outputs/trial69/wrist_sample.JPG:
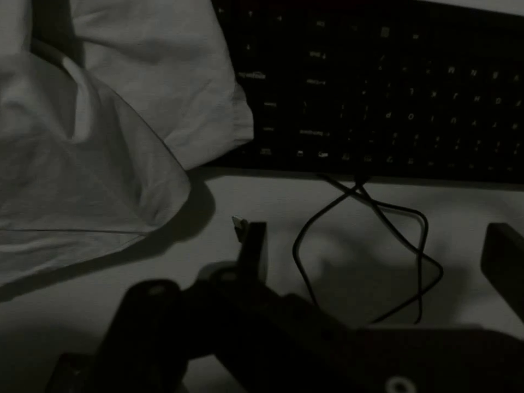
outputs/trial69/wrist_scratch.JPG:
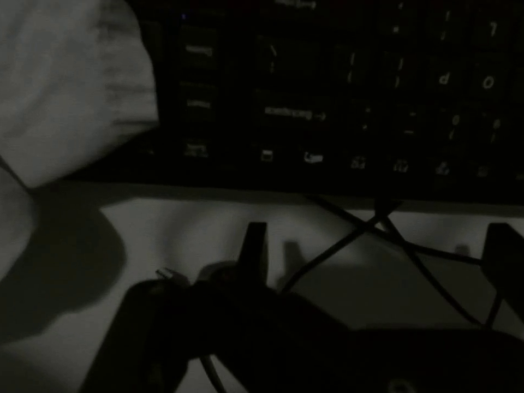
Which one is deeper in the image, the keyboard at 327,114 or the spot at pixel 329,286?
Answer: the spot at pixel 329,286
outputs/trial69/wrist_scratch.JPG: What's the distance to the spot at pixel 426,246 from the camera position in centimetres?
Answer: 21.3 cm.
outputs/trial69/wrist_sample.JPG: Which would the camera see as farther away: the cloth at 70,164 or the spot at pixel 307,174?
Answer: The spot at pixel 307,174 is the more distant one.
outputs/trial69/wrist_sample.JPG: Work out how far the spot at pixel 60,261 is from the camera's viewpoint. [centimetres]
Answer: 33.7 cm, roughly.
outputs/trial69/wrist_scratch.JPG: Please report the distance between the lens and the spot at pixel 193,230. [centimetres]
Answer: Depth: 20.5 cm.
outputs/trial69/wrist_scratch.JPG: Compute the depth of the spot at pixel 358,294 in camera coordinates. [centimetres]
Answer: Roughly 22.7 cm from the viewpoint.
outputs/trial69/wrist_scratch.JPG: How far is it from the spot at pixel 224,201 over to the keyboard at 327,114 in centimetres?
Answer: Just about 7.0 cm.
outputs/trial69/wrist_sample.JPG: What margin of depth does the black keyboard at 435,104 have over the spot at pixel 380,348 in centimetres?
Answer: Around 22.8 cm, I think.
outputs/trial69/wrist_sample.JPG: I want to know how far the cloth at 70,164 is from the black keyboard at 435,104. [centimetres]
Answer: 26.6 cm or so.
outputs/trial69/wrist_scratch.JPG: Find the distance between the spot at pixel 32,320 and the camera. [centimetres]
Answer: The depth is 22.7 cm.
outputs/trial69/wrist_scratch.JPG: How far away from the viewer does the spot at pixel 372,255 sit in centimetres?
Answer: That's 21.6 cm.
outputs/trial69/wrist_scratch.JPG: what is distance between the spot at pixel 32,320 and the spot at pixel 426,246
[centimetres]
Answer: I'd say 21.7 cm.
